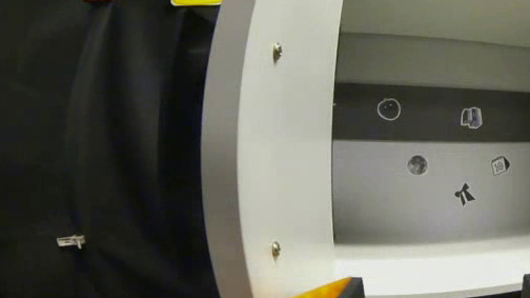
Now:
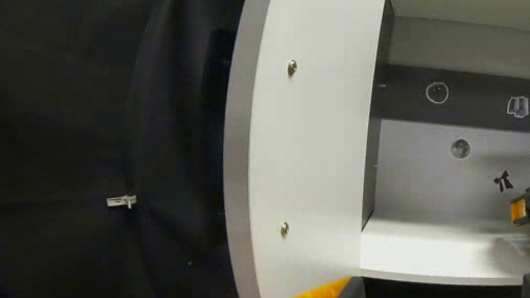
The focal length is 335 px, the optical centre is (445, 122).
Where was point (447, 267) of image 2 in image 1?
[424, 285]
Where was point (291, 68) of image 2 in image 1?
[276, 53]
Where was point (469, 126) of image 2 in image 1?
[424, 141]
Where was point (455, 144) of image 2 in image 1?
[412, 161]
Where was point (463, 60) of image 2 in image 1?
[411, 73]
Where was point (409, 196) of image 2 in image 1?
[369, 218]
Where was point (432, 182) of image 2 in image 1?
[392, 201]
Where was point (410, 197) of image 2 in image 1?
[370, 219]
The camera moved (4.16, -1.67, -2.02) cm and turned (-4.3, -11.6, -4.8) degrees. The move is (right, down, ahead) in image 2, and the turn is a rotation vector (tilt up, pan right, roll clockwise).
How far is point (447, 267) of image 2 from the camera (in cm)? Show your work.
Match in image 1: (424, 285)
Lens distortion: too large to triangulate
Depth: about 41.8 cm
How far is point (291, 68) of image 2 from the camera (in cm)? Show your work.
Match in image 1: (276, 53)
Lens distortion: too large to triangulate
Depth: about 16.9 cm
